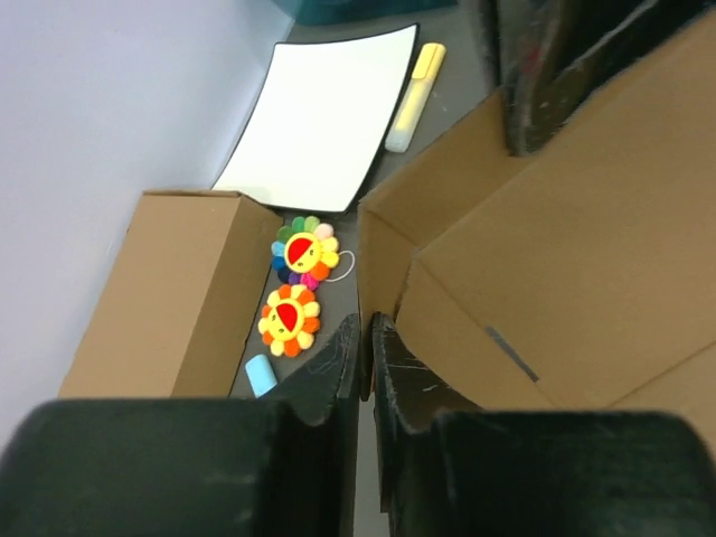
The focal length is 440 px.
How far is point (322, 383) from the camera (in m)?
0.09
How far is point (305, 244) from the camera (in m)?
0.42
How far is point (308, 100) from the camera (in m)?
0.50
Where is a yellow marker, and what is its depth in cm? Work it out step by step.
Location: (414, 96)
Opposite edges: (394, 152), (436, 42)
Apparent size = sqrt((436 - 394)^2 + (152 - 42)^2) = 118 px
Physical size ≈ 11.8 cm
Depth = focal length * physical size / apparent size = 440 * 11.8 / 118 = 44.0 cm
